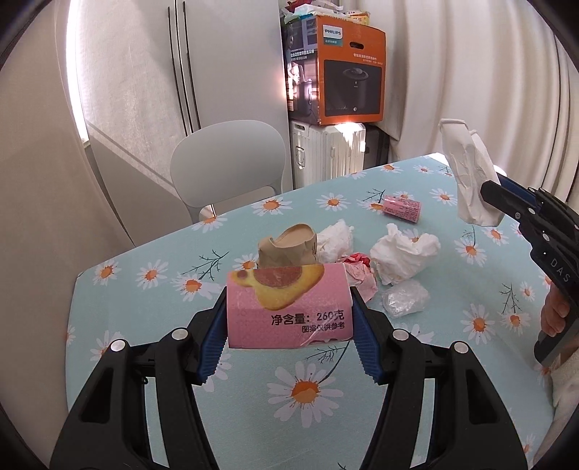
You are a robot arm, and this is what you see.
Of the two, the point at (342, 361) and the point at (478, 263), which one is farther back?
the point at (478, 263)
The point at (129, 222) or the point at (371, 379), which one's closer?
the point at (371, 379)
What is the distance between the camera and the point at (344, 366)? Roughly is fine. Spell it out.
seventeen centimetres
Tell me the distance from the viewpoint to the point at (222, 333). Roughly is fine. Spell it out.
nine centimetres
